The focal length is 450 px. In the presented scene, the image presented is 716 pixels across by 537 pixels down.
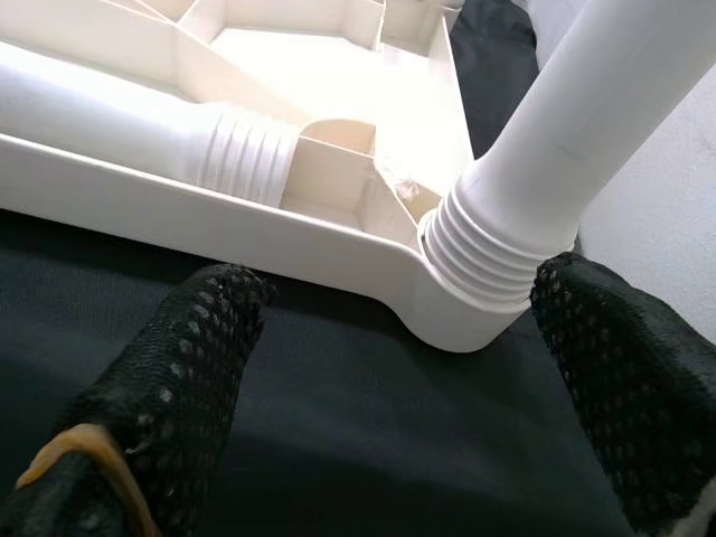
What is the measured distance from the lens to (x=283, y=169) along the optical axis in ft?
0.513

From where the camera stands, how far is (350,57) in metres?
0.329

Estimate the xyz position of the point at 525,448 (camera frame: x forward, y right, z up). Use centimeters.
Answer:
(16.1, 6.0, -6.6)

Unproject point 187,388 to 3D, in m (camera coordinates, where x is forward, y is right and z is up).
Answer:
(0.062, -0.023, -0.017)

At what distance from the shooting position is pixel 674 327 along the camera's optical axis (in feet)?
0.211

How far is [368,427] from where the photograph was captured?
0.502 ft

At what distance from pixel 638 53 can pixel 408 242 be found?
0.090m

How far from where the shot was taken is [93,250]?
16.1 centimetres

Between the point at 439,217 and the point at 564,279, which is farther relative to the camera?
the point at 439,217

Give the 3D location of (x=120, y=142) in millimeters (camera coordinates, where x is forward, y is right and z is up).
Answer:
(152, -80, 41)

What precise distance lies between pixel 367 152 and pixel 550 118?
0.337 ft

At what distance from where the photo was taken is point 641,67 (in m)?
0.107

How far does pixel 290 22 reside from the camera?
1.071ft

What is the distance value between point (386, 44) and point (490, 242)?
280mm

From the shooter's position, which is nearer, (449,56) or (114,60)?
(114,60)

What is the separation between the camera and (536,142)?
12.9cm

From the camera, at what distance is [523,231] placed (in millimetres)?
140

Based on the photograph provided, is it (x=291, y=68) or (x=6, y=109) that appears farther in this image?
(x=291, y=68)

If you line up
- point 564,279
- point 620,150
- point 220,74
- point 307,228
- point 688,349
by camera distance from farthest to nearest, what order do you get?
point 220,74, point 307,228, point 620,150, point 564,279, point 688,349

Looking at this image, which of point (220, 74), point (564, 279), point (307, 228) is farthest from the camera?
point (220, 74)

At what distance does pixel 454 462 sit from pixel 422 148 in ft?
0.604

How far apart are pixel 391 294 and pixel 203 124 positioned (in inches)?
3.60

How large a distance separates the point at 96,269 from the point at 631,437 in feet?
0.527
